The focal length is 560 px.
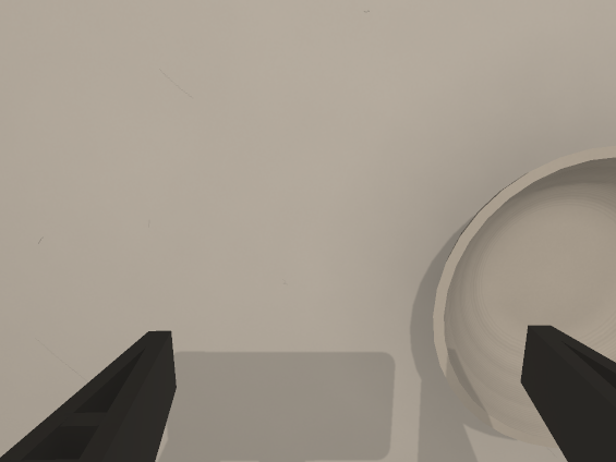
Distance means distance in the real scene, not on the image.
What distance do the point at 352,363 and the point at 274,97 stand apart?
0.302 ft

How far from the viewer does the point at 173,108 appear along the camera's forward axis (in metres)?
0.163

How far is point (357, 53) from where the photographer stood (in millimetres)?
160

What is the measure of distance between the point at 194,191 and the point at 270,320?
1.95 inches

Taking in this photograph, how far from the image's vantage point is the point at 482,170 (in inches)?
6.78

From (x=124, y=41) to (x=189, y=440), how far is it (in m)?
0.134

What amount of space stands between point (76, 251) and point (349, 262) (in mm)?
86

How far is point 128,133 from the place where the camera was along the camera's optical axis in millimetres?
164

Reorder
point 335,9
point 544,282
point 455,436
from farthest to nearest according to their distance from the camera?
point 455,436
point 544,282
point 335,9

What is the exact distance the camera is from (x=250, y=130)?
16.6cm

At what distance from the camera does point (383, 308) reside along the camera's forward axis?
0.606 ft

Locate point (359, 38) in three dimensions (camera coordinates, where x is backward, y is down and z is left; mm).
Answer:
(-159, -55, -15)

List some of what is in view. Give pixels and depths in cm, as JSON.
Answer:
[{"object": "bowl", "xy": [545, 277], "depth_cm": 17.9}]

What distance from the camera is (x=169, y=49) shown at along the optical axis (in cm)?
15.8

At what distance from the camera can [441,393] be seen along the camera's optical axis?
19.5cm

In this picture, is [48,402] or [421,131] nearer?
[421,131]

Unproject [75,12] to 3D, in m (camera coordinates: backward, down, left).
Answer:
(-0.154, -0.061, 0.064)

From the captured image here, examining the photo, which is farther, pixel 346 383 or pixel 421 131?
pixel 346 383
